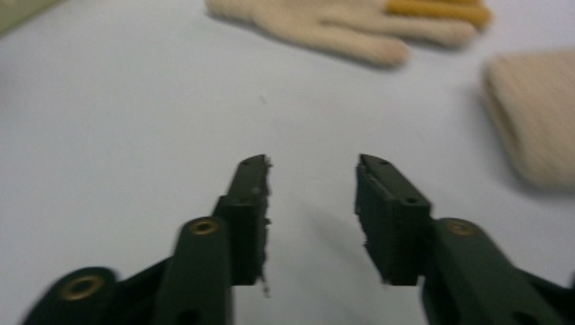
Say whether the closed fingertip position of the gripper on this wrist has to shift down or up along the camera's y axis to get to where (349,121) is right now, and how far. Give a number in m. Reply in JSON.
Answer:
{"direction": "up", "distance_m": 0.030}

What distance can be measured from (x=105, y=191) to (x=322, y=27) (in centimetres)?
17.1

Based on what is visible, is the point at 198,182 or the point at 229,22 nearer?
the point at 198,182

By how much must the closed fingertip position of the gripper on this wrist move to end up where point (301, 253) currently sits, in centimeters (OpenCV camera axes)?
(-0.2, 3.4, 1.8)

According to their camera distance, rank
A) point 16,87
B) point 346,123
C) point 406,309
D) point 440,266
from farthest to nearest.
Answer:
1. point 16,87
2. point 346,123
3. point 406,309
4. point 440,266

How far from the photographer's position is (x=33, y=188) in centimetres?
16.7

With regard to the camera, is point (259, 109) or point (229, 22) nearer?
point (259, 109)

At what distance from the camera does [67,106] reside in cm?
20.1

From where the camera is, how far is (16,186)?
17.0cm

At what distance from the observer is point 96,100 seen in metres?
0.20

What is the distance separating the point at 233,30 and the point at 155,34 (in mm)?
65

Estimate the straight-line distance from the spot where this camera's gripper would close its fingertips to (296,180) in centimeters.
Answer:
3.8

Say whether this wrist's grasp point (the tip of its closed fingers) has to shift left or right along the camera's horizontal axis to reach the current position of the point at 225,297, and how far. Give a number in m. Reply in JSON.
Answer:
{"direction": "left", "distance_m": 0.019}

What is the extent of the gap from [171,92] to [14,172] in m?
0.10

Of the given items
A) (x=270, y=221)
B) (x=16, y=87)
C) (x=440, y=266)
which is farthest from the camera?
(x=16, y=87)

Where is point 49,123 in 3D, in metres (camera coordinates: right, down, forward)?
(-0.157, -0.025, 0.194)

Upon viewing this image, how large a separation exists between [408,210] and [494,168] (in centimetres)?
10.2

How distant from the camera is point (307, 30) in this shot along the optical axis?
0.675 feet

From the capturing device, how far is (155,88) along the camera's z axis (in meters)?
0.20

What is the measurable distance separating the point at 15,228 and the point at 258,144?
136 millimetres

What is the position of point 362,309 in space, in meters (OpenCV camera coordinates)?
(0.030, 0.059, 0.117)

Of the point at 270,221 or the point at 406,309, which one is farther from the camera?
the point at 270,221

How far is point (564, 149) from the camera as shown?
12.5 cm

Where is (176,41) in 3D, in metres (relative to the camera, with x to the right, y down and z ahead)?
(-0.086, -0.094, 0.228)

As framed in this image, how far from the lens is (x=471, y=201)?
5.32 inches

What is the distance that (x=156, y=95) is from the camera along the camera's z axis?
198mm

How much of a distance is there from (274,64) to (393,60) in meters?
0.08
